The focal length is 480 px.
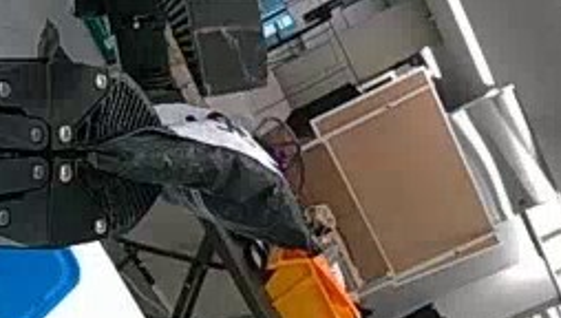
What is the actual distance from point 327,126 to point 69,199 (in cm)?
334.7

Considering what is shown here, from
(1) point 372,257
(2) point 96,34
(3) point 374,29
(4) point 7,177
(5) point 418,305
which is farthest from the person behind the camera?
(3) point 374,29

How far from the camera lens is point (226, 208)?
0.593 feet

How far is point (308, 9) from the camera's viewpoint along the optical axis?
6.06 meters

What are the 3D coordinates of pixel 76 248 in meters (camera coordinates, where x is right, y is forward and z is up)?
(-0.283, 0.685, -0.124)

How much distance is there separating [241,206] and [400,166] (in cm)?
337.1

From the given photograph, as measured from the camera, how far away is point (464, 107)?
3.89 meters

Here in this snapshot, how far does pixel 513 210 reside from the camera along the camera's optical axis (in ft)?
13.02

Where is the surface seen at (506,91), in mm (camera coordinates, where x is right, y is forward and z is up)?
(1874, 3843, 559)

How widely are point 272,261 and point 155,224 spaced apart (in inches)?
54.82

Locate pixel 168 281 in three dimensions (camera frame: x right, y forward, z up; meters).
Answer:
(-0.542, 2.393, -0.599)

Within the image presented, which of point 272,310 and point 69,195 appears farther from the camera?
point 272,310

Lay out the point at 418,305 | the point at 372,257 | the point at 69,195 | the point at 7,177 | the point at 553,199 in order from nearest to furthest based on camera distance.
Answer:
the point at 7,177
the point at 69,195
the point at 372,257
the point at 553,199
the point at 418,305

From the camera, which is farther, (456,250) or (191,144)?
(456,250)

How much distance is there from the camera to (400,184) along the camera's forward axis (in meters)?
3.45

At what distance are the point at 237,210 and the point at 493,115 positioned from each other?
411.6 centimetres

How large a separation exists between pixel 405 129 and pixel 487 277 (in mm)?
2268

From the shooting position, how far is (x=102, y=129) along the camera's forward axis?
167 millimetres

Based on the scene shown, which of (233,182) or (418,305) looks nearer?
(233,182)

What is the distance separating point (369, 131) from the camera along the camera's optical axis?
3.44 meters

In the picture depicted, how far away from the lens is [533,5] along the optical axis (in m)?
3.40

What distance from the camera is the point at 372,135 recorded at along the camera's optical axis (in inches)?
135.39

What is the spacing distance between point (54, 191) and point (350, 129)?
11.010ft
